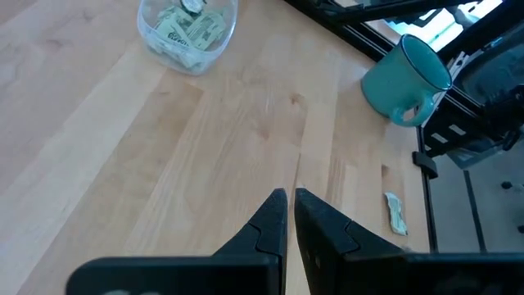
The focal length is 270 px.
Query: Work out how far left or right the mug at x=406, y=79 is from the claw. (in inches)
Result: 8.1 inches right, roughly.
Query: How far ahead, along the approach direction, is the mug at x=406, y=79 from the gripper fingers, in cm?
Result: 31.6 centimeters ahead.
